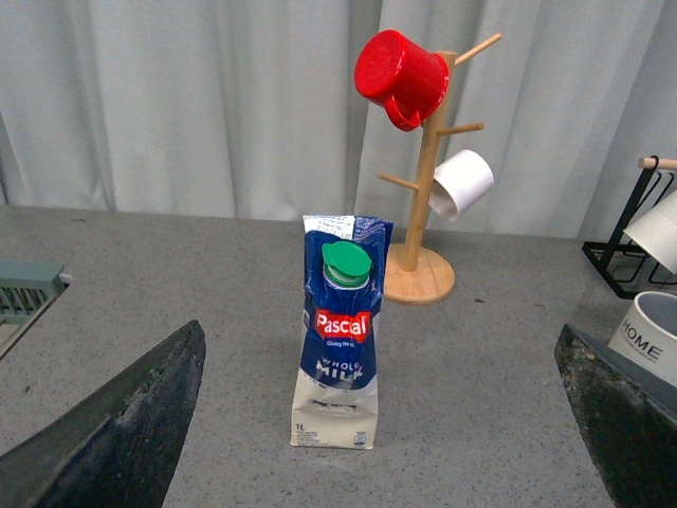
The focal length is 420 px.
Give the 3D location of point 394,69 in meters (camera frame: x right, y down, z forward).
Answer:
(0.051, -0.176, 0.386)

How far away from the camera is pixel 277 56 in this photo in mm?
577

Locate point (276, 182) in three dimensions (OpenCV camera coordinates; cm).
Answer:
(-10.0, -12.7, 68.4)

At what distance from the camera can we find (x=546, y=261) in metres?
0.66

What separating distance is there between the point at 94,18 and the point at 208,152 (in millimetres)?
220

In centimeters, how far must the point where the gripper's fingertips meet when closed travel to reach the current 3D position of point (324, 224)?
20.2

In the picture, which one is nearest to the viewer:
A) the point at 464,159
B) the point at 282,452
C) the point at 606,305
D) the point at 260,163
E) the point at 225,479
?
the point at 225,479

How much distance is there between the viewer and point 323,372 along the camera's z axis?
29.4 cm

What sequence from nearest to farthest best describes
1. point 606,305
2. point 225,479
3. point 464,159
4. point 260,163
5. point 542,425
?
point 225,479 → point 542,425 → point 464,159 → point 606,305 → point 260,163

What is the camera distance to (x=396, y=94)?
1.317ft

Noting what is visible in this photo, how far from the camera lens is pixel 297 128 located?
2.053 ft

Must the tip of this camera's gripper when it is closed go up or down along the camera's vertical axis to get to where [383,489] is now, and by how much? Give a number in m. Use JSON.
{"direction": "down", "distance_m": 0.171}

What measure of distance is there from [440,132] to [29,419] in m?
0.50

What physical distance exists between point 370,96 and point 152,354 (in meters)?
0.38

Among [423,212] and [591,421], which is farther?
[423,212]

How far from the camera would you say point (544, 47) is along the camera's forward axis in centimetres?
56.2

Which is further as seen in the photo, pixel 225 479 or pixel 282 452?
pixel 282 452

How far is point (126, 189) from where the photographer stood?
69.3 cm

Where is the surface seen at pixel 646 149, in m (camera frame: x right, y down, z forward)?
(0.481, -0.174, 0.653)

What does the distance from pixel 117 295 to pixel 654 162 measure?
27.81 inches

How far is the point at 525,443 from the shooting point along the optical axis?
391mm

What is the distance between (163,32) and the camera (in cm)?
55.8

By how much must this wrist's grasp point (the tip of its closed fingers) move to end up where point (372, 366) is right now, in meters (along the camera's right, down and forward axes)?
(0.015, 0.058, 0.204)

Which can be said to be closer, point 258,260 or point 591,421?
point 591,421

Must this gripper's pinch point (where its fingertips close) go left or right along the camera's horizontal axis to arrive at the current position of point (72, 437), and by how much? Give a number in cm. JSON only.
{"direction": "left", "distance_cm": 5.0}

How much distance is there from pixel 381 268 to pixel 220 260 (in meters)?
0.38

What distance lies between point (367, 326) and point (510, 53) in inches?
18.31
